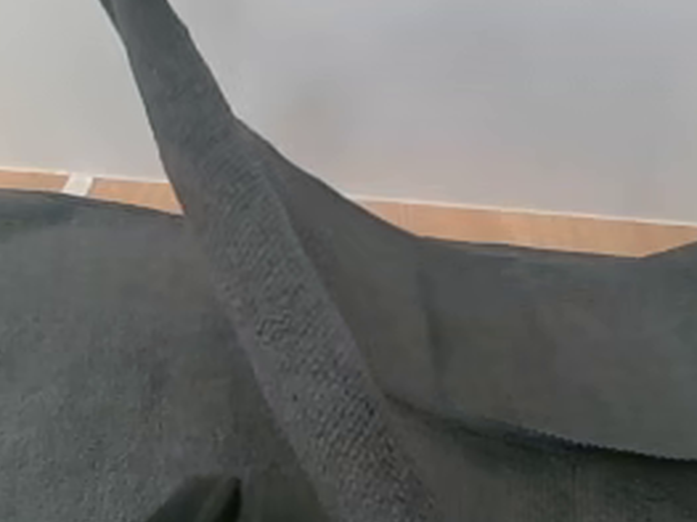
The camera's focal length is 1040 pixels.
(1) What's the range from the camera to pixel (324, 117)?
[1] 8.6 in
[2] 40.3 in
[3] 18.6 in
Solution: [3]
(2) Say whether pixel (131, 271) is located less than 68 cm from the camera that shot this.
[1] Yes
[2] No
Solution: [1]
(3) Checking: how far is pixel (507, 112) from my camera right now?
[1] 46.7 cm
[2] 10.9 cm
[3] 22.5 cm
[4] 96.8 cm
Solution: [1]
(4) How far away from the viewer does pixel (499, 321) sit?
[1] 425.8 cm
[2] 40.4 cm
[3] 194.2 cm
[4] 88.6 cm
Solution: [2]
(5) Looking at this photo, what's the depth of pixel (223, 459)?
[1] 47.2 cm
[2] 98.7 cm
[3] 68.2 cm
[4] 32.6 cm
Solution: [4]
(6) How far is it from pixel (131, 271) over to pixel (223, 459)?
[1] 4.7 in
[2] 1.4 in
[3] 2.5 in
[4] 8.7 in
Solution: [1]
